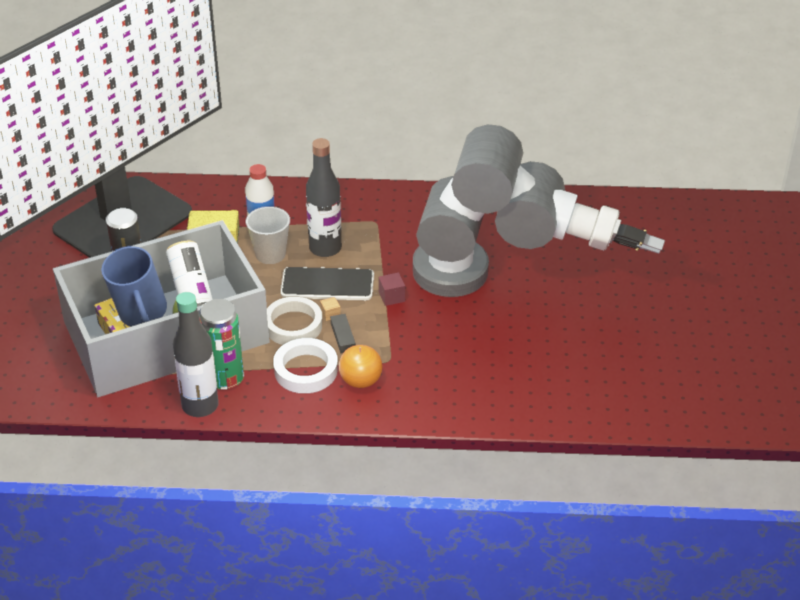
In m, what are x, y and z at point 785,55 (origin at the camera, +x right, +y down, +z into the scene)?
(1.234, -0.782, 4.656)

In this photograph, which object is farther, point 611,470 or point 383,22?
point 383,22

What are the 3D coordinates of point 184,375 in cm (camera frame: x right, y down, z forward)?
(-33.7, 11.8, 227.5)

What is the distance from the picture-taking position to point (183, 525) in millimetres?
2073

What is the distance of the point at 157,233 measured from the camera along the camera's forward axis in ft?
8.729

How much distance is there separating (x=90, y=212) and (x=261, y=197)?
0.344 meters

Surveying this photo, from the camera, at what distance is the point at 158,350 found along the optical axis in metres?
2.361

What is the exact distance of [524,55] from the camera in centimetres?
465.3

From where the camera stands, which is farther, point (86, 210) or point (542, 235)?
point (86, 210)

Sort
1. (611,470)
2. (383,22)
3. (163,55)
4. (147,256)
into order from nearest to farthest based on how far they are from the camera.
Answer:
(147,256) → (163,55) → (611,470) → (383,22)

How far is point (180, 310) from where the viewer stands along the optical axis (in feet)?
7.226

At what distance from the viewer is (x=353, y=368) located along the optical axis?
234.1cm

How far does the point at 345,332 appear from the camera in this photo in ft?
8.050

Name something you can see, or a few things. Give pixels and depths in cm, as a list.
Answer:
- cube (329,308): 248.6 cm
- monitor (103,115): 252.9 cm

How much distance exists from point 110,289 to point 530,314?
714mm

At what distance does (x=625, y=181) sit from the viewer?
13.666ft

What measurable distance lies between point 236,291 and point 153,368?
0.236m

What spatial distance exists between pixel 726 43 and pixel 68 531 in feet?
10.649
